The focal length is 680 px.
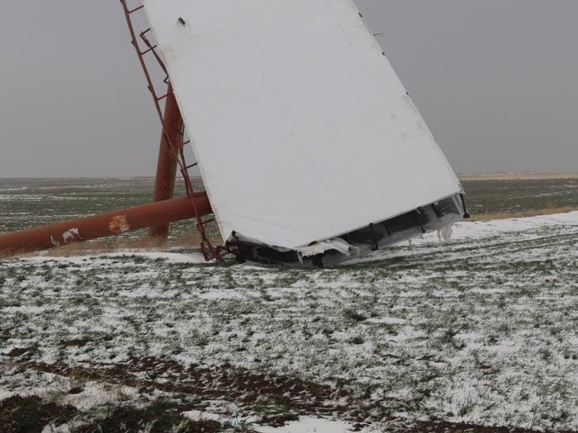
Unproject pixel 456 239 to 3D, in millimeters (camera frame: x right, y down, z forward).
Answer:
(4644, 634, 18840)

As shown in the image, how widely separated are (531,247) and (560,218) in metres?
8.29

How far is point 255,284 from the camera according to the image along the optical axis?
1223 centimetres

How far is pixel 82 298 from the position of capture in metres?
11.3

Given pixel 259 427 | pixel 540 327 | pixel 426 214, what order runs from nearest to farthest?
pixel 259 427 < pixel 540 327 < pixel 426 214

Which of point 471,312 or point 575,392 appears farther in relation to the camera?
point 471,312

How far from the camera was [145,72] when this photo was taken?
16.2 metres

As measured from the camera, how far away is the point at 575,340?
8314 millimetres

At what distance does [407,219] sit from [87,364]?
334 inches

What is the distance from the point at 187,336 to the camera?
358 inches

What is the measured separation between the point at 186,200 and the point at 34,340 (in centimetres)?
713

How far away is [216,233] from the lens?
75.4 ft

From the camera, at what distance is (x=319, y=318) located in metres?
9.67

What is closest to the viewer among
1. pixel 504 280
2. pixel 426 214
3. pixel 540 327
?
pixel 540 327

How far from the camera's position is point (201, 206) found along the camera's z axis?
620 inches

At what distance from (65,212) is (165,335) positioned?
97.1 feet

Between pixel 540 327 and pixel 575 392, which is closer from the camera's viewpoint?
pixel 575 392

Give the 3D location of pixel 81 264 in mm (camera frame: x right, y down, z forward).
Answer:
(-4285, 971, 14444)

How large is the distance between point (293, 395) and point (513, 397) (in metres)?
2.15

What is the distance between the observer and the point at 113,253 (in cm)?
1597

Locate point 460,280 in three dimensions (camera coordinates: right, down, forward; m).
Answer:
(3.10, 1.16, 12.32)

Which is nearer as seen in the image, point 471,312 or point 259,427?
point 259,427

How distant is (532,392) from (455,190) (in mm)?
8010
